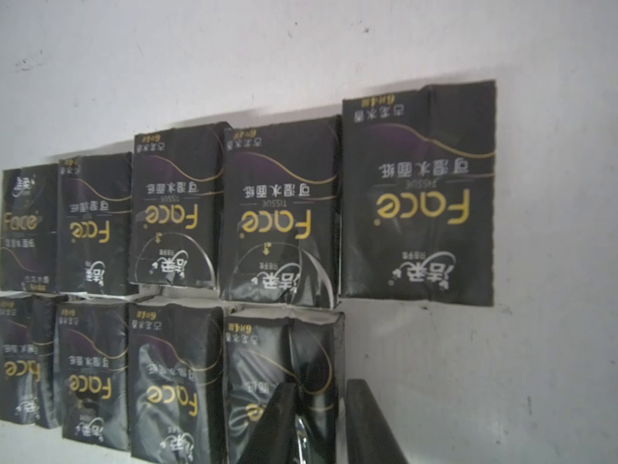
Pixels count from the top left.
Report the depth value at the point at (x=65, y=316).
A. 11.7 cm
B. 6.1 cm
A. 11.7 cm
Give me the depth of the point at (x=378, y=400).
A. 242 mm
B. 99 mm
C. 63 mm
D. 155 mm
B. 99 mm
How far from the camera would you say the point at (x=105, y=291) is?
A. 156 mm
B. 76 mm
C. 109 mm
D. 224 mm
C. 109 mm
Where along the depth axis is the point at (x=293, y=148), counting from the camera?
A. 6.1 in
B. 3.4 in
B. 3.4 in
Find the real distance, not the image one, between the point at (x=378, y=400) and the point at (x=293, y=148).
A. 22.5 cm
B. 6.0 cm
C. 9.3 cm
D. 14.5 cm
C. 9.3 cm
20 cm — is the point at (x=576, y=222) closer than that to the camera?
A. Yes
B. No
A. Yes
